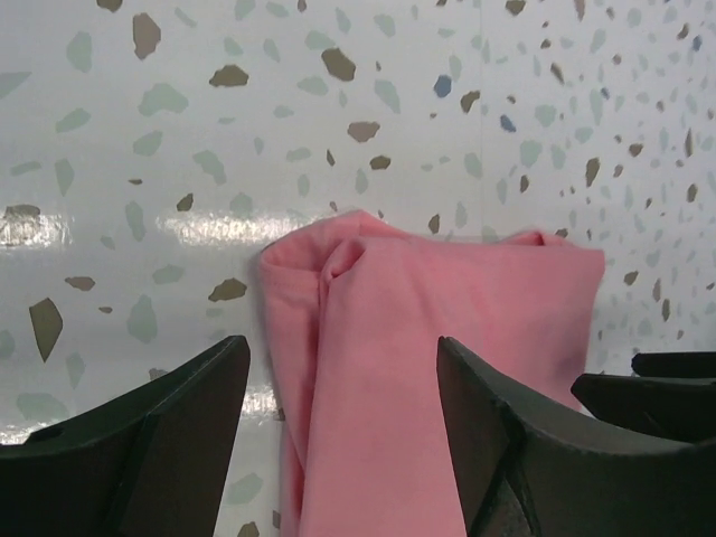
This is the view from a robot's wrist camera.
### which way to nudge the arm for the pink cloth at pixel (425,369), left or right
Right.

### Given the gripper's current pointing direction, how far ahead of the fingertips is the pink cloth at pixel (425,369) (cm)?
4.4 cm.

